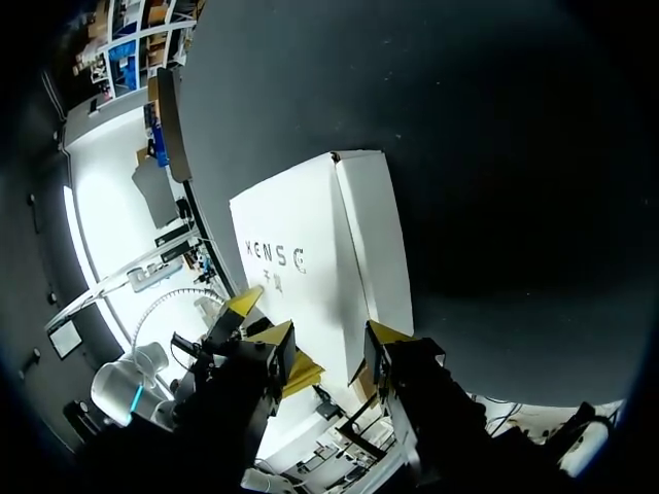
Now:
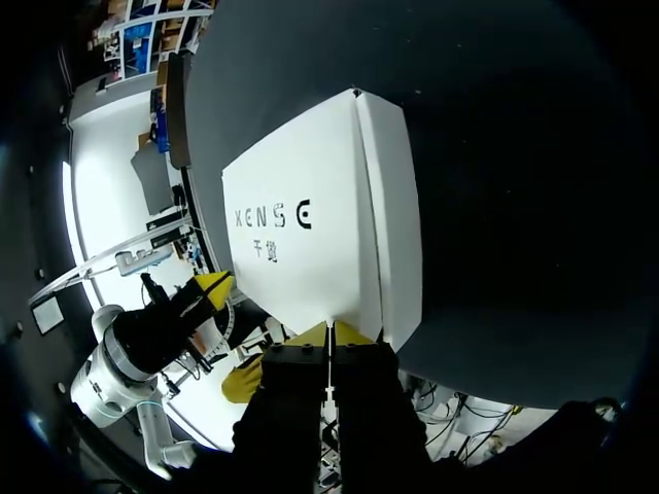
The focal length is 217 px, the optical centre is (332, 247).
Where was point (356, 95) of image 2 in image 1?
[335, 161]
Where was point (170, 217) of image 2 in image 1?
[177, 231]
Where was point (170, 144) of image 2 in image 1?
[169, 159]
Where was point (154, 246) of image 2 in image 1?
[165, 260]
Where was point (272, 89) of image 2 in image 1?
[263, 123]
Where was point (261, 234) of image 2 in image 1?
[268, 266]
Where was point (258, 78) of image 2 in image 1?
[248, 110]
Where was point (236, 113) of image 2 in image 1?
[232, 141]
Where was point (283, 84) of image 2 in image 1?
[273, 120]
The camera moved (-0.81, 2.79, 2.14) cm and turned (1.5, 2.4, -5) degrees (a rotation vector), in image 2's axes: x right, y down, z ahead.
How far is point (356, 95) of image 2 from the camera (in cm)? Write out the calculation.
In image 1: (335, 161)
Lens distortion: too large to triangulate
Depth by eye ≈ 7.8 cm
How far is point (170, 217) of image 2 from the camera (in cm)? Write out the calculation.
In image 1: (177, 231)
Lens distortion: too large to triangulate
Depth by eye ≈ 109.4 cm
